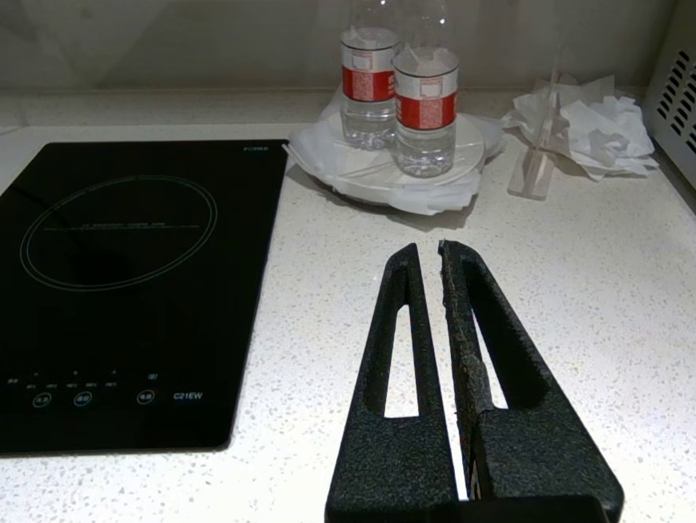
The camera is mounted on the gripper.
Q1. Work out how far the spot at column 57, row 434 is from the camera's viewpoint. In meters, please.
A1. About 0.390m.

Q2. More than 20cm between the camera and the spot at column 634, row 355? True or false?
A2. True.

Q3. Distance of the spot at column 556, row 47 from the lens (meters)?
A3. About 0.660m.

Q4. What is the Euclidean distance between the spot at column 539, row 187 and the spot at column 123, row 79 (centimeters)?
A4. About 55.8cm.

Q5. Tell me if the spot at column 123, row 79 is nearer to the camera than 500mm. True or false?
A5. False.

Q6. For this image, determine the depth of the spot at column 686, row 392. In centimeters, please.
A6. About 38.4cm.

